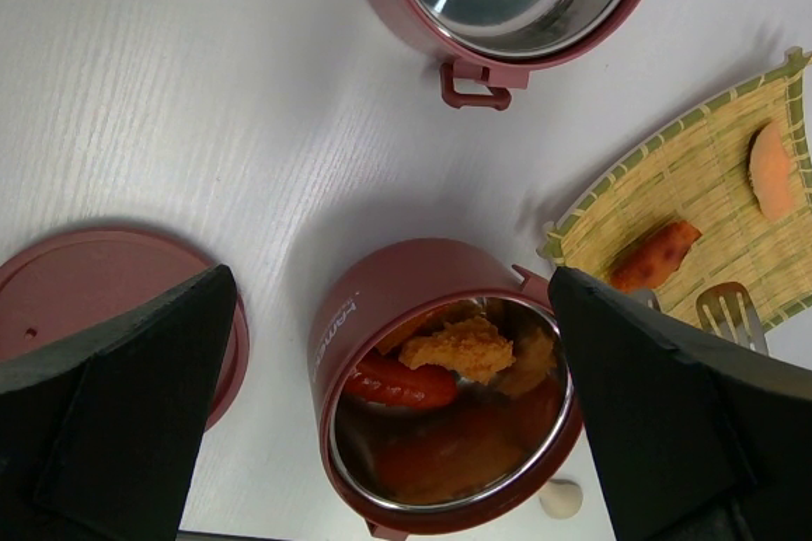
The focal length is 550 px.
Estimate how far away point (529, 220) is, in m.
0.359
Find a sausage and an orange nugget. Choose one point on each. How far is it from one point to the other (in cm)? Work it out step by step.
Sausage: at (380, 380), depth ~ 33.0 cm
Orange nugget: at (661, 254), depth ~ 36.6 cm
Difference in the image plane ~ 20.1 cm
Depth difference = 36.6 - 33.0 = 3.6 cm
Distance = sqrt(difference in the image plane**2 + depth difference**2) = sqrt(20.1**2 + 3.6**2) = 20.4 cm
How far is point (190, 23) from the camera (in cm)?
27.2
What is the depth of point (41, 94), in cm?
26.4
